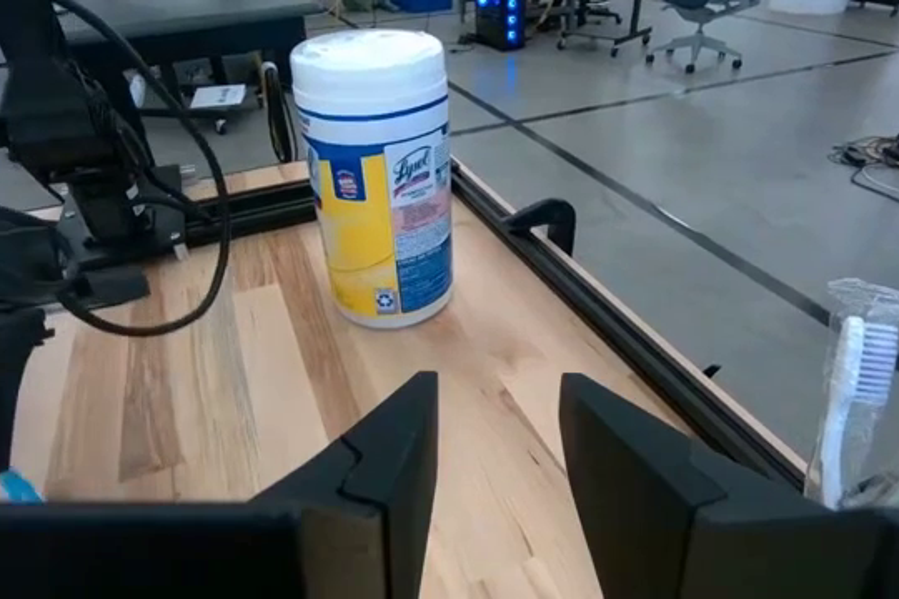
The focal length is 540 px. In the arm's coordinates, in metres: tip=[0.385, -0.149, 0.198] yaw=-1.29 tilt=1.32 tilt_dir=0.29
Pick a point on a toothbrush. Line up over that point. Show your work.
Toothbrush: at (868, 346)
Going straight down, the gripper lands: below the image
Gap right in the image ≈ 0.132 m
Gap up in the image ≈ 0.063 m
Image right, in the arm's axes = (cos(yaw), sin(yaw)) = (cos(-1.29), sin(-1.29)) = (0.277, -0.961)
Image up, in the arm's axes = (-sin(yaw), cos(yaw)) = (0.961, 0.277)
Move = gap right × image right + gap up × image up = 0.132 × (0.277, -0.961) + 0.063 × (0.961, 0.277) = (0.097, -0.109) m
Target = tip + move = (0.385, -0.149) + (0.097, -0.109) = (0.482, -0.258) m
Distance to move = √(0.097² + (-0.109)²) = 0.146 m
Lined up before the move (within 0.02 m)? 0.146 ≥ 0.02, so no
